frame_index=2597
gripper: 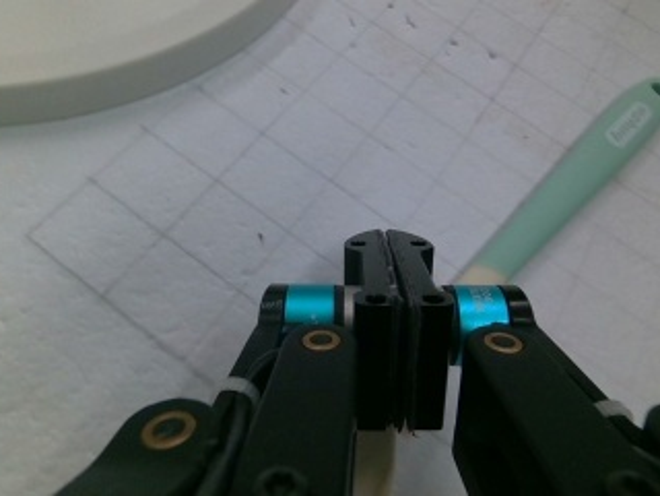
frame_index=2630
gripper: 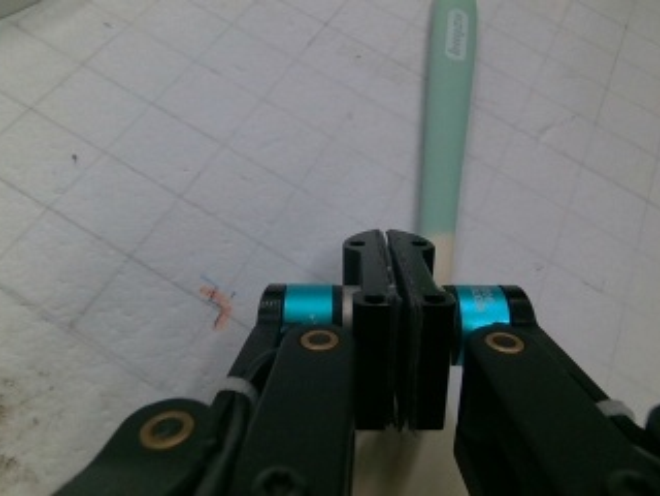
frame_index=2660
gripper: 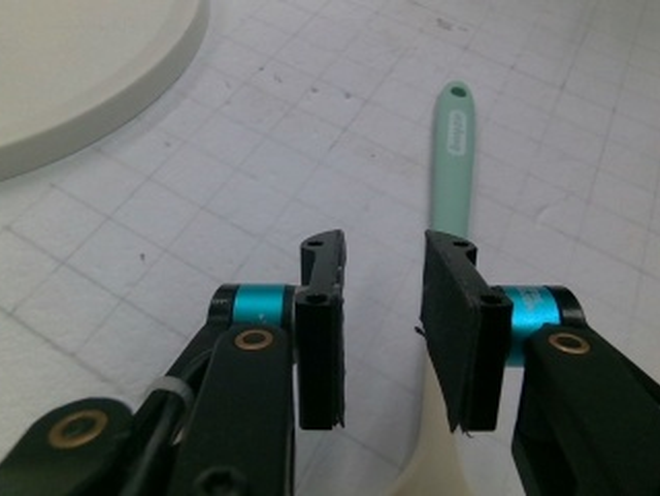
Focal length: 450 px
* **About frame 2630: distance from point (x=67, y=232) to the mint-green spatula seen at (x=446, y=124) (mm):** 108
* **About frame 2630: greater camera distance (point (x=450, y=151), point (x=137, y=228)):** point (x=450, y=151)
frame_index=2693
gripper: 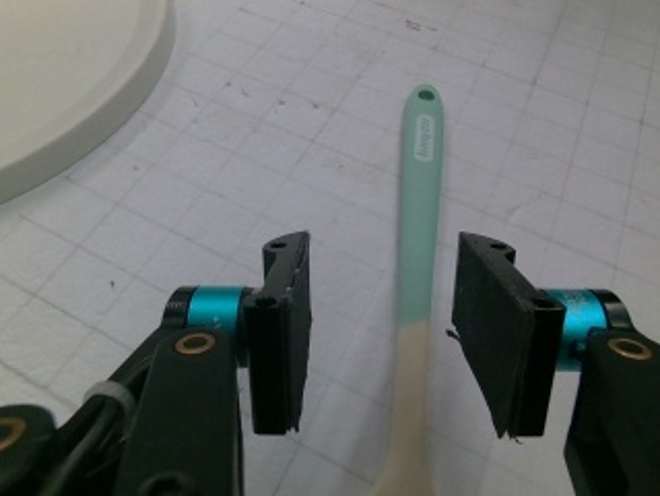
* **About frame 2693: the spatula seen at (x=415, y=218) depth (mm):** 157
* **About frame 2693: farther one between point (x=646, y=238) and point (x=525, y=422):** point (x=646, y=238)
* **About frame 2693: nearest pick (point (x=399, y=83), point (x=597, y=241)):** point (x=597, y=241)
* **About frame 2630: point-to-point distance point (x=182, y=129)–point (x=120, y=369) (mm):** 65
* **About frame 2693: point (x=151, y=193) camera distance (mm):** 163
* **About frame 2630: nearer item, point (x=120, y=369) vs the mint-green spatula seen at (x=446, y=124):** point (x=120, y=369)
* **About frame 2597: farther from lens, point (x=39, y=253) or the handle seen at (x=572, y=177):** handle seen at (x=572, y=177)
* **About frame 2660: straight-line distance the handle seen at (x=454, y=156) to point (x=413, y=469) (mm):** 109
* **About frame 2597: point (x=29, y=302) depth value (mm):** 102
